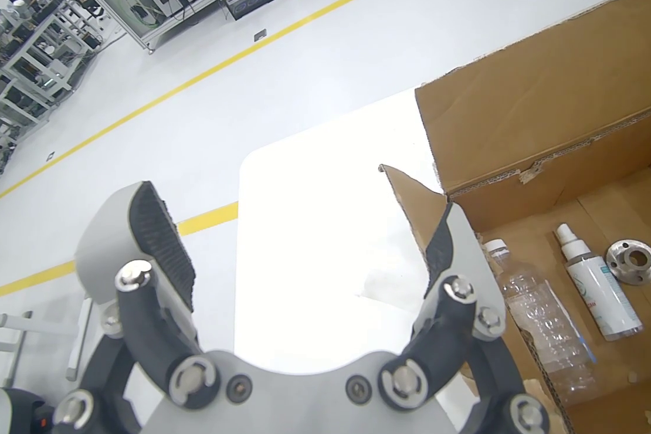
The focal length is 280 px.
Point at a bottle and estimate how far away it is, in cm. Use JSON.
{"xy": [537, 310], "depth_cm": 31.7}
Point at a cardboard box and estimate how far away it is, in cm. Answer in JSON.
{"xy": [566, 125], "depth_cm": 25.7}
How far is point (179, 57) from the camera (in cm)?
273.5
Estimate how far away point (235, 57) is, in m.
2.264
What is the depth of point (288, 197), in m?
0.587
